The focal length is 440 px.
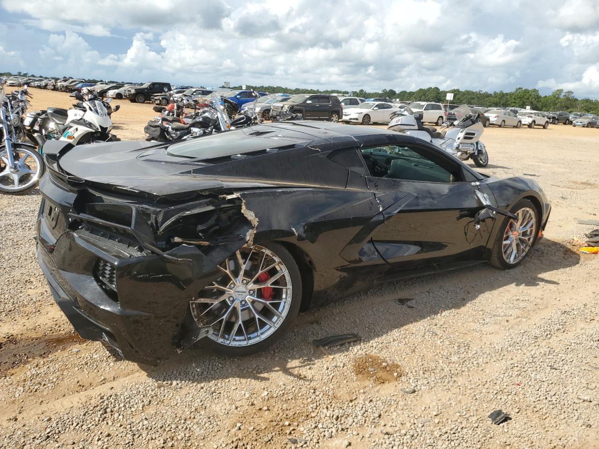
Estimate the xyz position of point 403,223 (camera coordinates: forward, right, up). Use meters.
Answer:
(3.54, 0.84, 0.01)

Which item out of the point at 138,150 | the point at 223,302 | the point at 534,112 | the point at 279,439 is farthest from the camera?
the point at 534,112

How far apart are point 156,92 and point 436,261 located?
127 feet

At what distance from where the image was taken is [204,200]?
255 centimetres

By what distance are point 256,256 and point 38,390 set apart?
1483 mm

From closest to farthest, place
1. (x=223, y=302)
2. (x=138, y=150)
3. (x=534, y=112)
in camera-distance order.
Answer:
(x=223, y=302) < (x=138, y=150) < (x=534, y=112)

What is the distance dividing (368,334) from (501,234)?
1.97m

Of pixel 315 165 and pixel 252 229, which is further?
pixel 315 165

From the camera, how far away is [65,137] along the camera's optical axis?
25.7 feet

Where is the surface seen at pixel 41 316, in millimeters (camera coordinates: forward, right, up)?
(3326, -1945, -697)

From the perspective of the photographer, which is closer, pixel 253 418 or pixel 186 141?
pixel 253 418

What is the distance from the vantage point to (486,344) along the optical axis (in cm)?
329

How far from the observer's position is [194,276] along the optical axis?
2479mm

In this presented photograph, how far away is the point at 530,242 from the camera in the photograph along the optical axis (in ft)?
15.8

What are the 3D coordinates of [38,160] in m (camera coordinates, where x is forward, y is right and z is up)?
(6.91, -4.09, 1.01)

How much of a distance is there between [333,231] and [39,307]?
238 cm

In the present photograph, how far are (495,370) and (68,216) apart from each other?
2928mm

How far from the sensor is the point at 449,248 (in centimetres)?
398

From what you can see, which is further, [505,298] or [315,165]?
[505,298]

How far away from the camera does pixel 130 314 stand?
2396 millimetres

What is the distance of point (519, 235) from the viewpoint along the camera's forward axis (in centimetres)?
465

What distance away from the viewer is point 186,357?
116 inches

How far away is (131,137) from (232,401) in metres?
13.2
